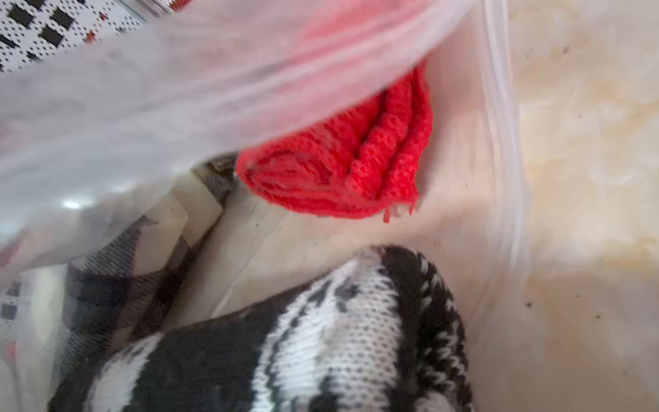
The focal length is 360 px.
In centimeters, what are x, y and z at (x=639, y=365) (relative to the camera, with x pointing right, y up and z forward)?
(10.1, -4.8, 9.8)

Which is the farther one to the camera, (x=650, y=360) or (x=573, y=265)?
(x=573, y=265)

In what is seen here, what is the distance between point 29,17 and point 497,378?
30.47 inches

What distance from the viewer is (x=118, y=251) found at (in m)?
0.286

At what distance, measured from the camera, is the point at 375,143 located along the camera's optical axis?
0.620ft

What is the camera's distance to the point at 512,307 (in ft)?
0.441

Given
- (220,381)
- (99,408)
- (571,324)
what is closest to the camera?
(571,324)

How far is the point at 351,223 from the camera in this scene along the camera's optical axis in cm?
22.2

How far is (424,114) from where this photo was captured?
0.650ft

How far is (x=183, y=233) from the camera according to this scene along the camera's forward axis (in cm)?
32.6

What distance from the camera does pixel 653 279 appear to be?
0.105m

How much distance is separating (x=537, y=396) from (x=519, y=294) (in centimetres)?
3.7

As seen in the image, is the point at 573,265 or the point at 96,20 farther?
the point at 96,20

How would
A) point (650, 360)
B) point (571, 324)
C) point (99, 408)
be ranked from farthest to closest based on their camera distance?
1. point (99, 408)
2. point (571, 324)
3. point (650, 360)

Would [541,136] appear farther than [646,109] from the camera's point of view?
Yes

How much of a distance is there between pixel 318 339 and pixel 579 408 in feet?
0.300

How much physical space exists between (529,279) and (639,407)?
5.4 centimetres

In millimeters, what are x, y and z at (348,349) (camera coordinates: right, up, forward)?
(6, -39, 102)

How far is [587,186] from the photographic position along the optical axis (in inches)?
5.26

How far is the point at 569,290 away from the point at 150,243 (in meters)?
0.280

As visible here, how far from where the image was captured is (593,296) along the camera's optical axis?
0.379ft

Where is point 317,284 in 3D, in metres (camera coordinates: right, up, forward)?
(-0.003, -0.027, 0.135)

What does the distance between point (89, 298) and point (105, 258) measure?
29 millimetres
